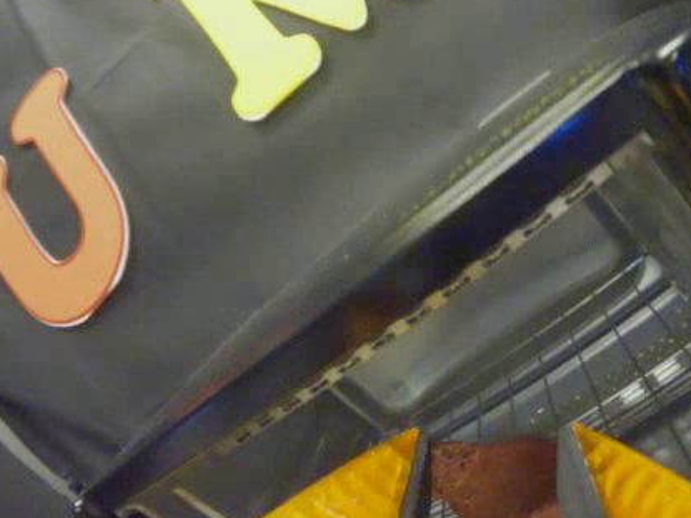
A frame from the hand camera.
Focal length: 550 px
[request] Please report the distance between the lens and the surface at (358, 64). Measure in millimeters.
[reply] 509mm
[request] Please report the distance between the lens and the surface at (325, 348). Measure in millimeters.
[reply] 143mm
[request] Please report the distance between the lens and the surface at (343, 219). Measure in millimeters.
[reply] 552mm
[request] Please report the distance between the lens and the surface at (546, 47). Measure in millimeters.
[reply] 449mm
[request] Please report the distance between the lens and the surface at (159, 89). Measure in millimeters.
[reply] 575mm
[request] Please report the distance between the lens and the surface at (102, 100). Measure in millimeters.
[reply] 594mm
